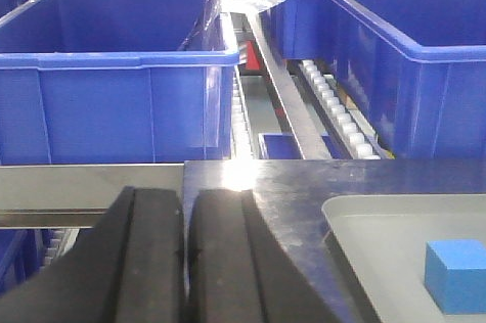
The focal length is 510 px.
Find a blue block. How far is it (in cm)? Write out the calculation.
Pixel: (462, 276)
Edge pixels: (462, 239), (462, 314)
Apparent size = 314 − 239 = 75 px
Real size ≈ 4.9 cm
Distance from the camera = focal length × real size / apparent size = 510 × 4.9 / 75 = 33.3 cm
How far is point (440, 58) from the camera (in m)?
0.580
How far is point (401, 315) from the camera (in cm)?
33.9
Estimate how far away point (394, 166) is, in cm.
58.5
